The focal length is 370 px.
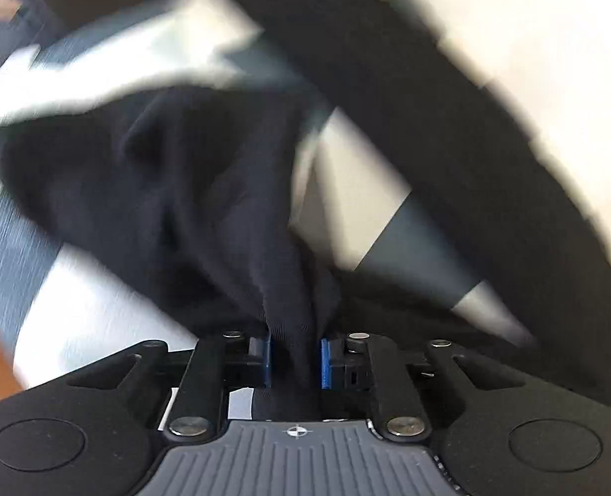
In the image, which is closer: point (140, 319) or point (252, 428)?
point (252, 428)

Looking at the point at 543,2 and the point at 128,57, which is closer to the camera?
the point at 128,57

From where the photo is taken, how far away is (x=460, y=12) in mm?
409

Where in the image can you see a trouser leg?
(175,201)

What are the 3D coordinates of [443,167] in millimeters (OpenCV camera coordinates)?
(114, -66, 288)

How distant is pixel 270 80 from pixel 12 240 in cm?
21.1

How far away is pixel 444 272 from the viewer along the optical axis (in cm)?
26.4

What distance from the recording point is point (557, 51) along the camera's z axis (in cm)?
36.2

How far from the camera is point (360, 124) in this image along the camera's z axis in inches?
10.86

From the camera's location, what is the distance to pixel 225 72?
0.245 meters

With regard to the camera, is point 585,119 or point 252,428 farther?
point 585,119

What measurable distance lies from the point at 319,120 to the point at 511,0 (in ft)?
1.184

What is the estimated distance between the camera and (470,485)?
0.149 feet

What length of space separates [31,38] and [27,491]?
318 mm

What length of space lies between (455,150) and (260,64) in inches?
7.04

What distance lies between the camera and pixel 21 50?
195mm

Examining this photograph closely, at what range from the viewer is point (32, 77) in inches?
7.33

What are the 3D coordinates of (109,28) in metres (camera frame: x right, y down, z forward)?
(-0.149, -0.166, 0.218)
